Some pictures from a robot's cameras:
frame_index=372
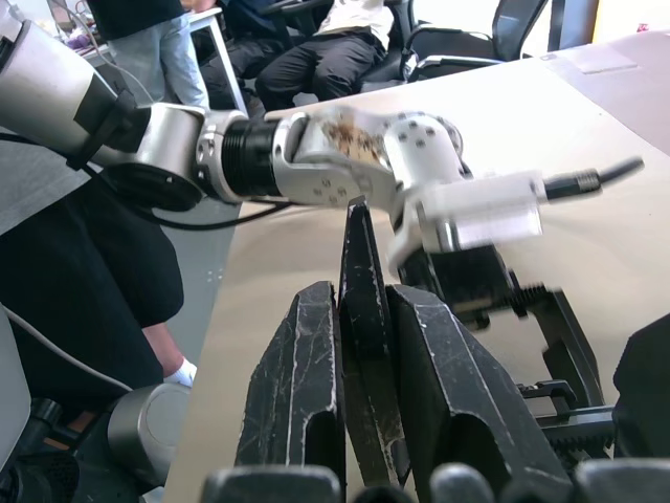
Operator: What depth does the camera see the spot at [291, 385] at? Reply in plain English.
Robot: The spot at [291, 385] is at a depth of 62 millimeters.
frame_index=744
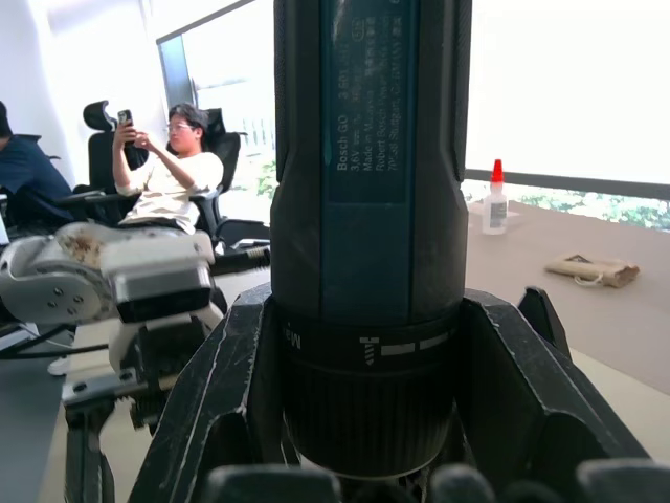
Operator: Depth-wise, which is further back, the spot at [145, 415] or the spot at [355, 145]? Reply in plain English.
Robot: Seen from the camera, of the spot at [145, 415] and the spot at [355, 145] the further one is the spot at [145, 415].
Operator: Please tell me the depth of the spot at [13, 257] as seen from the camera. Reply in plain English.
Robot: The camera sees the spot at [13, 257] at a depth of 257 millimeters.
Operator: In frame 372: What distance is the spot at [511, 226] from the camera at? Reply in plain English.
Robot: The spot at [511, 226] has a depth from the camera of 164 millimeters.
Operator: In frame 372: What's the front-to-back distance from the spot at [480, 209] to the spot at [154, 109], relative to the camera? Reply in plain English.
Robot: Along the depth axis, the spot at [154, 109] lies beyond the spot at [480, 209] by 127 millimeters.
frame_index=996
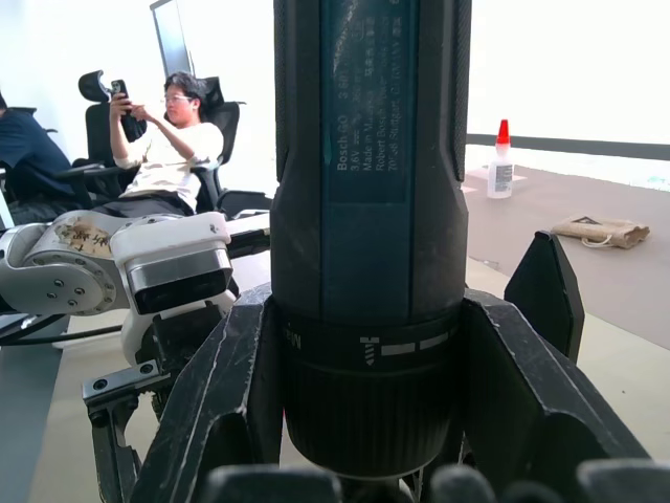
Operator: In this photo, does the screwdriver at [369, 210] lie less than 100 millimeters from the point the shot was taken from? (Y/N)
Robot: Y.
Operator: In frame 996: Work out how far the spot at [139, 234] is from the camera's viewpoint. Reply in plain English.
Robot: The camera is separated from the spot at [139, 234] by 167 millimeters.
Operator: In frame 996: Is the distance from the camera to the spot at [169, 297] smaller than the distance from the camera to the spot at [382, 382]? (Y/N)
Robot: N.
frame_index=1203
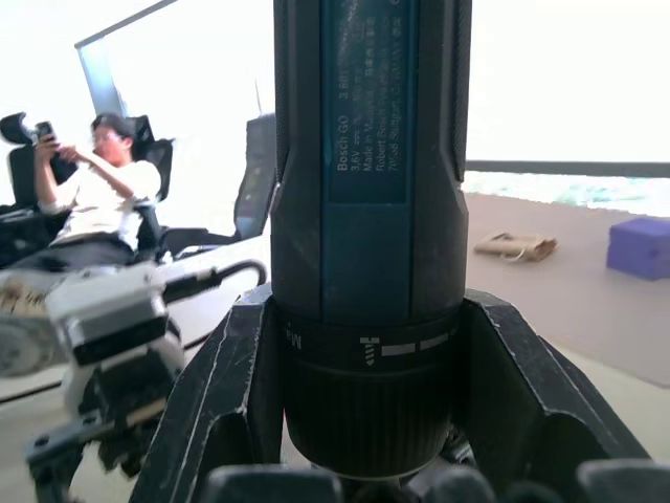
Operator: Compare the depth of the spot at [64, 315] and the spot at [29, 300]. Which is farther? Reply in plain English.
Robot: For the spot at [64, 315] versus the spot at [29, 300], the deeper object is the spot at [29, 300].
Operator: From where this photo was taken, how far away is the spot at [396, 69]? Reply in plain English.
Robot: Seen from the camera, the spot at [396, 69] lies at a depth of 65 millimeters.
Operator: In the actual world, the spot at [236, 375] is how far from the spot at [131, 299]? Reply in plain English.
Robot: Going straight from the spot at [236, 375] to the spot at [131, 299] covers 132 millimeters.
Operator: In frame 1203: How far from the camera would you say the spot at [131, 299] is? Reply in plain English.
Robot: The depth of the spot at [131, 299] is 172 millimeters.
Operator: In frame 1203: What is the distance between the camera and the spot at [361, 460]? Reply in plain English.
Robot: Along the camera's viewing axis, the spot at [361, 460] is 78 millimeters out.
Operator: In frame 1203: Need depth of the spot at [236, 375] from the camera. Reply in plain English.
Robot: The depth of the spot at [236, 375] is 61 millimeters.
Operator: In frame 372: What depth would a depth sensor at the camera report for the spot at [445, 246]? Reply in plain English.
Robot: The spot at [445, 246] is at a depth of 169 millimeters.
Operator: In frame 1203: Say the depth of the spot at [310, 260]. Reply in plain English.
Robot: Along the camera's viewing axis, the spot at [310, 260] is 70 millimeters out.
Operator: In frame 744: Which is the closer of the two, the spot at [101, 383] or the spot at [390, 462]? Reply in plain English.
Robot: Between the spot at [390, 462] and the spot at [101, 383], the nearer to the camera turns out to be the spot at [390, 462].
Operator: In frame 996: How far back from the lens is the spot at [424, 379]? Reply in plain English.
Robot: The z-distance from the camera to the spot at [424, 379] is 75 millimeters.
